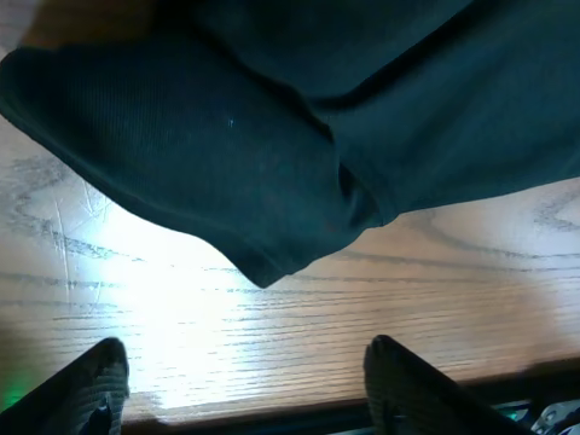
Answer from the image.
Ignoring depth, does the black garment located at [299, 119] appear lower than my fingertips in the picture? no
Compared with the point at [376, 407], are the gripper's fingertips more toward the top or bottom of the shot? top
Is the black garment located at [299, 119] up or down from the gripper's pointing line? up
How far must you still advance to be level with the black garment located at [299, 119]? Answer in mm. ~90 millimetres
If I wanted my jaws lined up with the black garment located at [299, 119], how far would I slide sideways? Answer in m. 0.022 metres right
